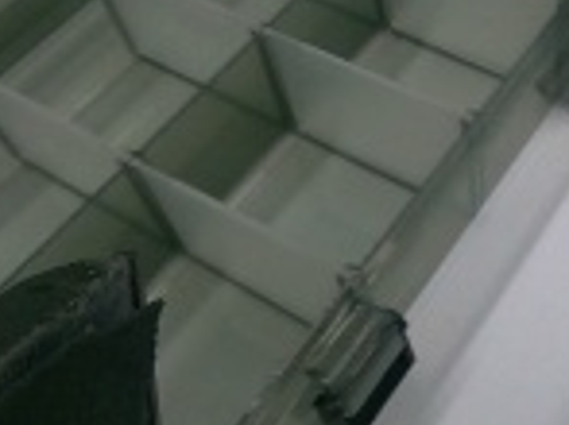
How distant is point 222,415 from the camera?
0.210 metres

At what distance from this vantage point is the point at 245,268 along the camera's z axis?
0.701 ft

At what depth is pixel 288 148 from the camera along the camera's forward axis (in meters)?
0.251

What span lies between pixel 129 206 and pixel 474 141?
0.084 m

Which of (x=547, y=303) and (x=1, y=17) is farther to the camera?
(x=1, y=17)

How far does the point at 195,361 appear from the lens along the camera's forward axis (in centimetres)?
22.0

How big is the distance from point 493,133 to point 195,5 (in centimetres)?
8.8

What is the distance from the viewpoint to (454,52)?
255 millimetres

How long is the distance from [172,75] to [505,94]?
0.117 meters

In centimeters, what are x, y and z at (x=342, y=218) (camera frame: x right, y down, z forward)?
(1.7, 0.2, 23.4)

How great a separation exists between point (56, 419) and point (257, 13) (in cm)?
23.0

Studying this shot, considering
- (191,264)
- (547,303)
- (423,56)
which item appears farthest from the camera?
(423,56)

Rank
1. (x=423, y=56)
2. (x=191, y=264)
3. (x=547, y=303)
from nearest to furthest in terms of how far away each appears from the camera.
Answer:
(x=547, y=303) < (x=191, y=264) < (x=423, y=56)

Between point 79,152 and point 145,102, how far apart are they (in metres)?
0.051

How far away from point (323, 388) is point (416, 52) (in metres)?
0.128

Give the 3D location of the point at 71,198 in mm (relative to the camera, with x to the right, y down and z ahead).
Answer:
(-58, -4, 259)

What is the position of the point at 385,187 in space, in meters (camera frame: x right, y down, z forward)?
(0.029, -0.007, 0.237)

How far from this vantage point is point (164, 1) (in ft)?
0.811

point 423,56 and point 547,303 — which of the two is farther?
point 423,56

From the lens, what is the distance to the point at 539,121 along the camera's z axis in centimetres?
23.3

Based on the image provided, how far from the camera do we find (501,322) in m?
0.208

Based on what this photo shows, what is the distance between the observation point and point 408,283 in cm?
20.4
